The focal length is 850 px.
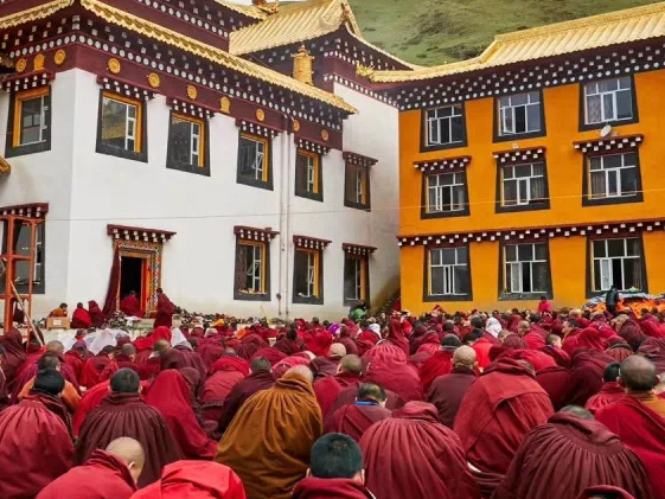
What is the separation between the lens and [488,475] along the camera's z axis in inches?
271

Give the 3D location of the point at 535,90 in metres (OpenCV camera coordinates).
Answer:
(6.20, -4.89, 26.11)

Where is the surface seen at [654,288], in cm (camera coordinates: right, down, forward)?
(876, 104, 2356)

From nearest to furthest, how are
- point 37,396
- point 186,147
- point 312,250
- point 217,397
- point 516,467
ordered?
point 516,467 < point 37,396 < point 217,397 < point 186,147 < point 312,250

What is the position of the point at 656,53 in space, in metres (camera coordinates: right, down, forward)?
(9.10, -5.52, 24.08)

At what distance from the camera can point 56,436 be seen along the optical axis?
686 cm

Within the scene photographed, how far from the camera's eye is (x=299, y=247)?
26.3 meters

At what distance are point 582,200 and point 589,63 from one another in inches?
160

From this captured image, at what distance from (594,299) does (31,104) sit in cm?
1582

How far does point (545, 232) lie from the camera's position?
25275mm

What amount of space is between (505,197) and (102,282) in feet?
42.2

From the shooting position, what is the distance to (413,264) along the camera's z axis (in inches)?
1088

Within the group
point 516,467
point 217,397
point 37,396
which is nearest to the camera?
point 516,467

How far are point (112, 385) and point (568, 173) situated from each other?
20.7m

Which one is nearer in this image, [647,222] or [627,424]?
[627,424]

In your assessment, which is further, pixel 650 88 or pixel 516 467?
pixel 650 88

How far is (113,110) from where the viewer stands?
20.4 meters

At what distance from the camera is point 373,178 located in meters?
30.6

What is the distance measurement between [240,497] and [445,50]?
69.0 metres

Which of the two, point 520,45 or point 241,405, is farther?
point 520,45

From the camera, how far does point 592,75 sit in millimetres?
25192

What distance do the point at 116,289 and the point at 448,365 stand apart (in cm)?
1177

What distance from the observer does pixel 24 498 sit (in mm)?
6723
